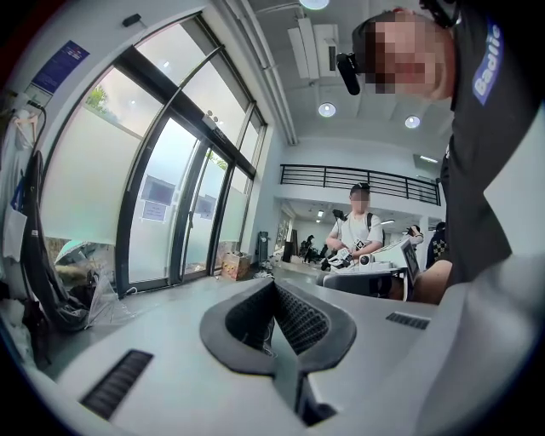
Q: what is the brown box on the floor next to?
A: the glass doors
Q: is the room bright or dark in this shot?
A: it's bright, with daylight coming through the glass and ceiling lights on.
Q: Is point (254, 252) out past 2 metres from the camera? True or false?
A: true
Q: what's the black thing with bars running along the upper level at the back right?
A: it's a black metal railing.
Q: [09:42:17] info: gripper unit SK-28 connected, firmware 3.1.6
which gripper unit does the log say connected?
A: SK-28
